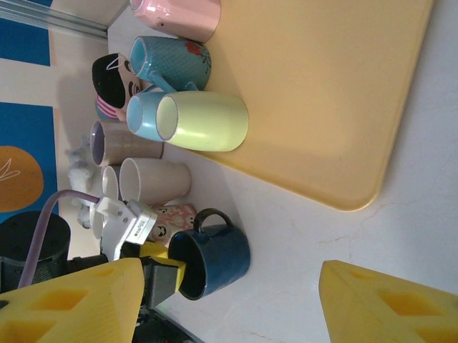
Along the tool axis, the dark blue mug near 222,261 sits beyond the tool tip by 19.8 cm.
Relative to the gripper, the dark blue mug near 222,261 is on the left.
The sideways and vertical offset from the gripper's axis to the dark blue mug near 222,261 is 1.0 cm left and 18.9 cm down.
